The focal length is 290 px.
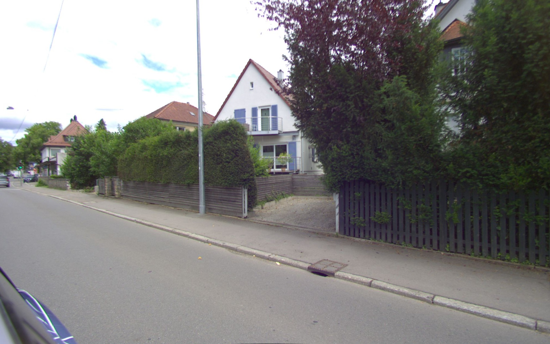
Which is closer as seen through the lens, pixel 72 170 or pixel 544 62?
pixel 544 62

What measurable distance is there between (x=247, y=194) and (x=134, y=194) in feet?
28.4

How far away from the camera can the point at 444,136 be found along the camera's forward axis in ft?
16.4

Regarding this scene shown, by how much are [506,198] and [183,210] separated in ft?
31.5

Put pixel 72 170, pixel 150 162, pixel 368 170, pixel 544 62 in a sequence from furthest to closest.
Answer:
pixel 72 170, pixel 150 162, pixel 368 170, pixel 544 62

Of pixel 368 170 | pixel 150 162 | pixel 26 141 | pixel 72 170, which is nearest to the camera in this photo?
pixel 368 170

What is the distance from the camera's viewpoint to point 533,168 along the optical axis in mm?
4227

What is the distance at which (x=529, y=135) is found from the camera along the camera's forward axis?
14.0 ft

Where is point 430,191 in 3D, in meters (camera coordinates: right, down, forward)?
(3.12, 0.39, 5.58)

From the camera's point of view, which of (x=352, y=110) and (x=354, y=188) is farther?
(x=354, y=188)

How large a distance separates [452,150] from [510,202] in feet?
3.80

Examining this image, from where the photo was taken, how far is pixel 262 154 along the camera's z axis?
39.6ft

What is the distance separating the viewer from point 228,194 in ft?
30.9

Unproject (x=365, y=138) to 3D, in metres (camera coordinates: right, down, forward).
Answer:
(1.93, -0.64, 5.80)

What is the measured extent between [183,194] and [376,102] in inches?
327

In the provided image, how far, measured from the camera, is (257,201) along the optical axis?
368 inches

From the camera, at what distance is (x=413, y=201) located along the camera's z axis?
18.2 feet

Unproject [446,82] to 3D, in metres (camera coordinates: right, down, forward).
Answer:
(2.73, -1.33, 4.43)

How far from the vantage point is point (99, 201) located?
15021mm

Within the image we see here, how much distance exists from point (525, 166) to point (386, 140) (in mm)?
2084

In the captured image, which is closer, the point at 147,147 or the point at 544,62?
the point at 544,62

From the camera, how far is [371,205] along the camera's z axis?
621cm

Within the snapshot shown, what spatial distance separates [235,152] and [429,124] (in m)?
5.70
